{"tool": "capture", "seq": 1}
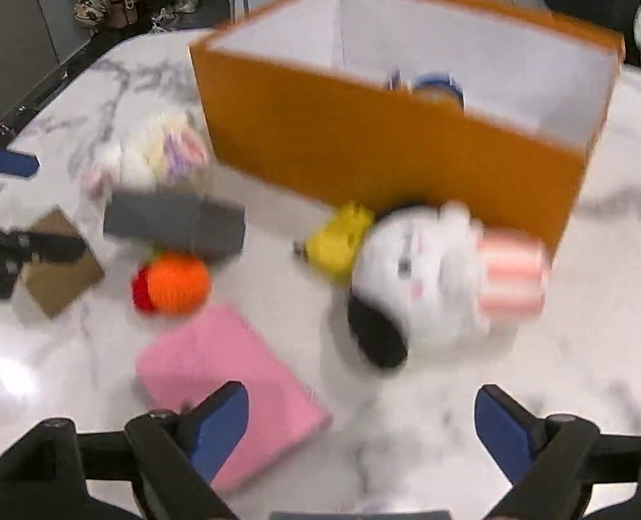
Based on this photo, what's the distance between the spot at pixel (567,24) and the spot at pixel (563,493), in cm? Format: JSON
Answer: {"value_cm": 40.8}
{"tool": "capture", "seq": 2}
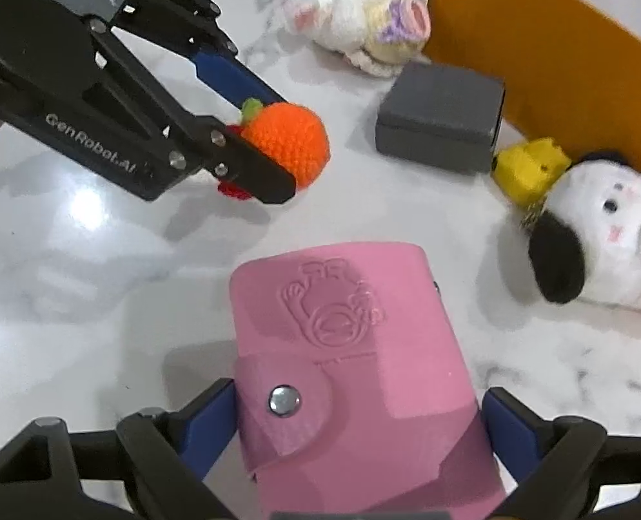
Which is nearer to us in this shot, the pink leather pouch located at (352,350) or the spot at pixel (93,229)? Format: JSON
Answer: {"value": "pink leather pouch located at (352,350)"}
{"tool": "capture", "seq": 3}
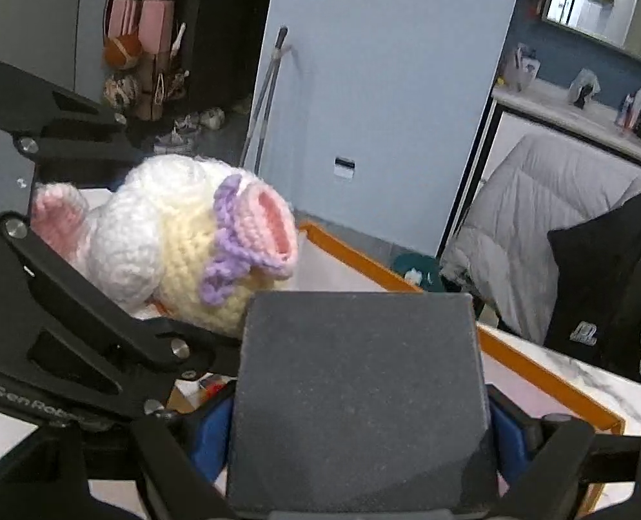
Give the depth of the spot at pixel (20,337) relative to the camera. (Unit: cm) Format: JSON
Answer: {"value_cm": 10.3}
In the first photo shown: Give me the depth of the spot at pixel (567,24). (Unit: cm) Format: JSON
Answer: {"value_cm": 34.2}
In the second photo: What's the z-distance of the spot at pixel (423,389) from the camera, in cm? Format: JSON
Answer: {"value_cm": 12.5}
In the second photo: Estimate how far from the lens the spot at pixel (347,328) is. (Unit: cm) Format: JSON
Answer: {"value_cm": 13.5}
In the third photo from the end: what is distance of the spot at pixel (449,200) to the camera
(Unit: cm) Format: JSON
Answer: {"value_cm": 28.9}
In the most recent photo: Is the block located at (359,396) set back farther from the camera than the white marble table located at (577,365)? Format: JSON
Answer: {"value": false}
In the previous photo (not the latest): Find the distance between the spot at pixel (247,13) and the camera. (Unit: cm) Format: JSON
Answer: {"value_cm": 41.8}
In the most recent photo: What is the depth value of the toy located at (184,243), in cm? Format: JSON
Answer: {"value_cm": 15.0}
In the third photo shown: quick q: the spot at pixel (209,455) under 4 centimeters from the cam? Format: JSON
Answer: {"value": false}
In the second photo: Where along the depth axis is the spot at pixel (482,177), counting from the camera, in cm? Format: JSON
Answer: {"value_cm": 29.7}
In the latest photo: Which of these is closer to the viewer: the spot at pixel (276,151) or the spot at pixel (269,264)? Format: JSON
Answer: {"value": "spot at pixel (269,264)"}
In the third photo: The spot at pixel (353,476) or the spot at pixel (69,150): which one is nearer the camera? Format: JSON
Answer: {"value": "spot at pixel (353,476)"}
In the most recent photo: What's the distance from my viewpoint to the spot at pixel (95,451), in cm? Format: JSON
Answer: {"value_cm": 8.3}
